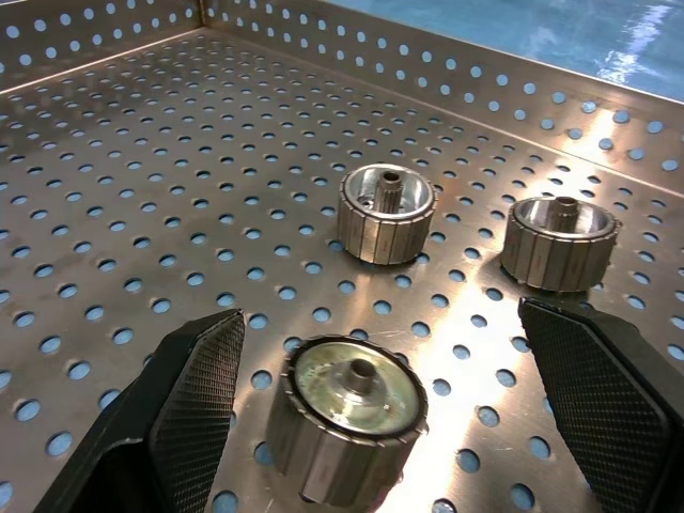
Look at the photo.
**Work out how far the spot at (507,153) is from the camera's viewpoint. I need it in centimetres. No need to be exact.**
24 cm

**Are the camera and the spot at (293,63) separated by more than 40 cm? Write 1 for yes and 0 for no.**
0

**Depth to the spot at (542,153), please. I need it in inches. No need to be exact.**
9 in

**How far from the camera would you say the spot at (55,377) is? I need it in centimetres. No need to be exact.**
13 cm

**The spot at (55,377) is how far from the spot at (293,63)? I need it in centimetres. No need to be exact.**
26 cm

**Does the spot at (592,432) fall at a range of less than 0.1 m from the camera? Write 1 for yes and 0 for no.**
1

